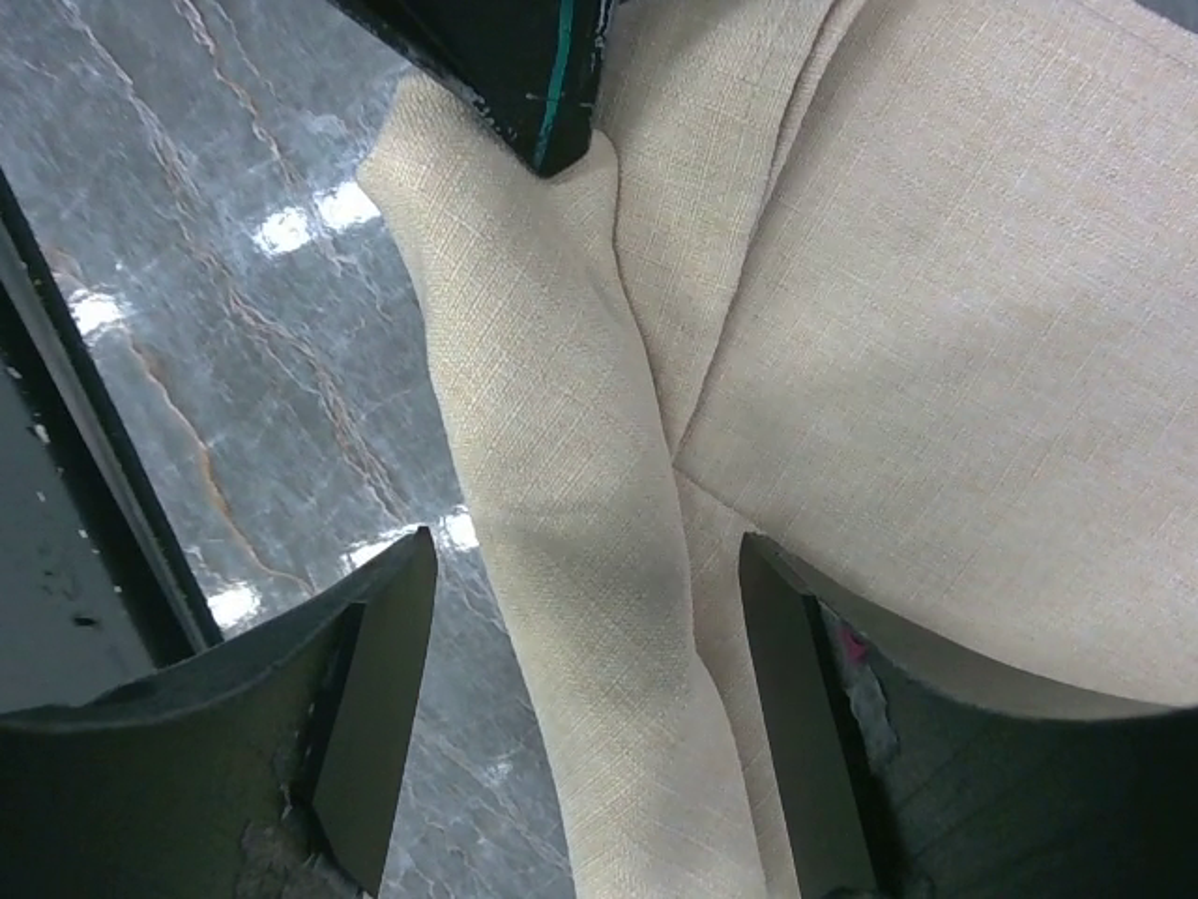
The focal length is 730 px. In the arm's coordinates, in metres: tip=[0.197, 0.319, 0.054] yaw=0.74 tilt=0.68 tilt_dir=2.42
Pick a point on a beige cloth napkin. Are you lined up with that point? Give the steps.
Beige cloth napkin: at (850, 300)
Going straight down, the gripper lands at: (591, 535)
Error right in the image ≈ 0.059 m
Error up in the image ≈ 0.051 m
Image right, in the arm's axes = (cos(yaw), sin(yaw)) = (cos(0.74), sin(0.74)) = (0.738, 0.674)
Image up, in the arm's axes = (-sin(yaw), cos(yaw)) = (-0.674, 0.738)
Move = error right * image right + error up * image up = 0.059 * (0.738, 0.674) + 0.051 * (-0.674, 0.738) = (0.009, 0.077) m
New position = tip + move = (0.197, 0.319) + (0.009, 0.077) = (0.206, 0.396) m
Distance to move = sqrt(0.009^2 + 0.077^2) = 0.078 m
Lined up (within 0.02 m)? 0.078 >= 0.02, so no
